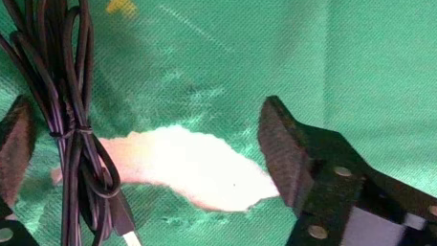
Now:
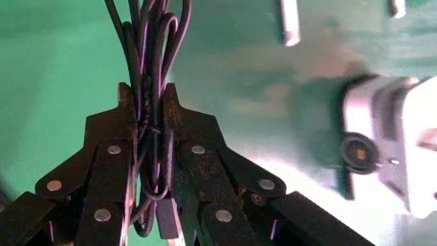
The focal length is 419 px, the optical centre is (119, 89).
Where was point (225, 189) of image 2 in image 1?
on the gripper
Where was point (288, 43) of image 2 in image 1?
out of view
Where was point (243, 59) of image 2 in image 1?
out of view
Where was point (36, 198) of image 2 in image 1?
on the gripper
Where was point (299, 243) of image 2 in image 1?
on the gripper
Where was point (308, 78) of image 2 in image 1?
out of view
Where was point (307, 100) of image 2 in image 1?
out of view
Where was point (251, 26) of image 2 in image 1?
out of view
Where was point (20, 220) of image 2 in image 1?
on the gripper
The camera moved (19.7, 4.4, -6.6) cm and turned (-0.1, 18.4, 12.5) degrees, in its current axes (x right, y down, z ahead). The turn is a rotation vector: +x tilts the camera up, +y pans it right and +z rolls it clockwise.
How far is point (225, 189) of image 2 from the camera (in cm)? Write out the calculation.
Match in image 1: it moves with the camera, so can't triangulate
Depth by eye ≈ 9.5 cm
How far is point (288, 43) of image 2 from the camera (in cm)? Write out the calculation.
Match in image 1: out of view, so can't triangulate
Depth by eye ≈ 51.9 cm
